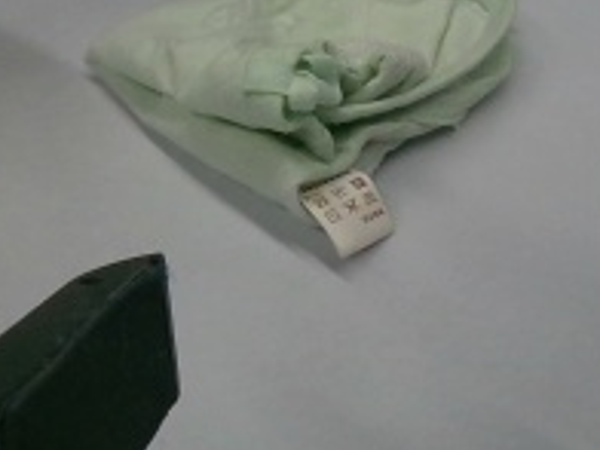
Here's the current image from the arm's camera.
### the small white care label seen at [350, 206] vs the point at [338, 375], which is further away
The small white care label seen at [350, 206]

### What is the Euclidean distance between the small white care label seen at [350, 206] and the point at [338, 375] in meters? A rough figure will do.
0.05 metres

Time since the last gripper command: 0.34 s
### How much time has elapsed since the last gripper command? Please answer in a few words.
0.34 seconds

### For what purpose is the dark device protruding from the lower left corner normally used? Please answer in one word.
Gripping

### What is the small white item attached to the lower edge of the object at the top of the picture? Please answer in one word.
Label

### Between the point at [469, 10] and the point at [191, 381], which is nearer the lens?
The point at [191, 381]

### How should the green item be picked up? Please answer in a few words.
Pinch a raised fold gently.

